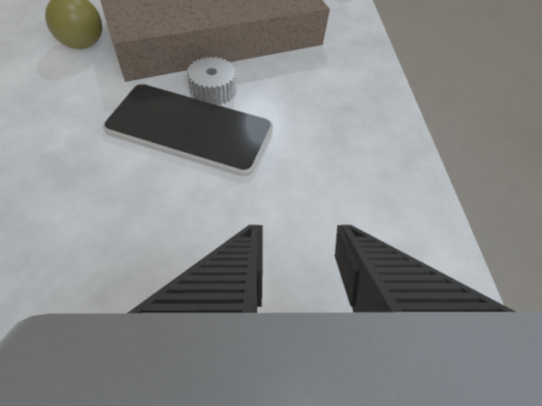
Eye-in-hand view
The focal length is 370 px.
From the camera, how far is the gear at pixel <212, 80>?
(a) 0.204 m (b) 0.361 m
b
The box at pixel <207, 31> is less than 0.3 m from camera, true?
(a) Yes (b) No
b
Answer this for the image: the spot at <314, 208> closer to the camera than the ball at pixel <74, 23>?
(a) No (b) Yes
b
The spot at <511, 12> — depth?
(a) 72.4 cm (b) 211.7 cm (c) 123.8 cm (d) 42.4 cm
b
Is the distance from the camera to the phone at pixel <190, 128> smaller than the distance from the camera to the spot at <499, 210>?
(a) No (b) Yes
b
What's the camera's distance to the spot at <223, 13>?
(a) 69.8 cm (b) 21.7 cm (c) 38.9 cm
c
